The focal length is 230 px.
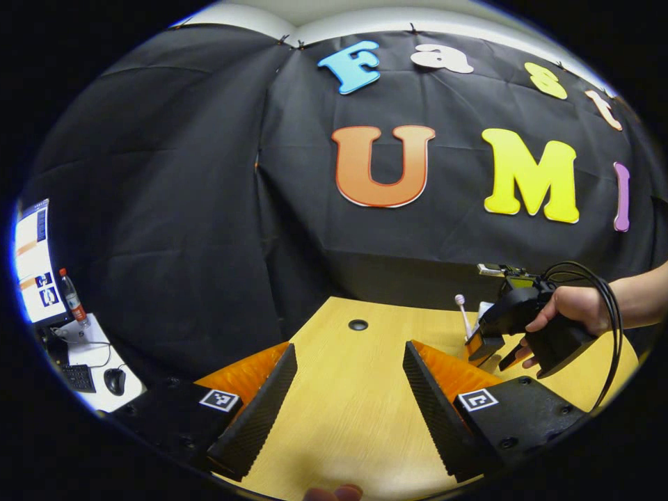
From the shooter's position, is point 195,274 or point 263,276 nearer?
point 195,274

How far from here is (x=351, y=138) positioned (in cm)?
63.7

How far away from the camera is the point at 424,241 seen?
606mm

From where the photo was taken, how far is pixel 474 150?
0.491 m

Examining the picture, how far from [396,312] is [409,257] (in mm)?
199

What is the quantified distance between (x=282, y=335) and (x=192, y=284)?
1.420ft

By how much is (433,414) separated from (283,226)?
74.5 centimetres

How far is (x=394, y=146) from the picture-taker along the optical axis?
1.953 ft

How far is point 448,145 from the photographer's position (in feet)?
1.716

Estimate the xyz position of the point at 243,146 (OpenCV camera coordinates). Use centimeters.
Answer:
(-31.1, -39.0, 62.5)

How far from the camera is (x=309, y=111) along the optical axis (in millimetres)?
655

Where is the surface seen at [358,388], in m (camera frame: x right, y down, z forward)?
(0.039, 0.295, 0.343)

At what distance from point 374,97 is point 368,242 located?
1.893 feet

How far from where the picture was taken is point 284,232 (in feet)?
2.496

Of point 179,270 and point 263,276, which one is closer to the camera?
point 179,270

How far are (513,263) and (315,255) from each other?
63.8 centimetres

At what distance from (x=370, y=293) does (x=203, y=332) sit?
0.566m

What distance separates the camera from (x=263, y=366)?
0.108 m

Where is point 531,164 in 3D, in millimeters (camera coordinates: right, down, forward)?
(561, -295, 407)

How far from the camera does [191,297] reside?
1.773 feet
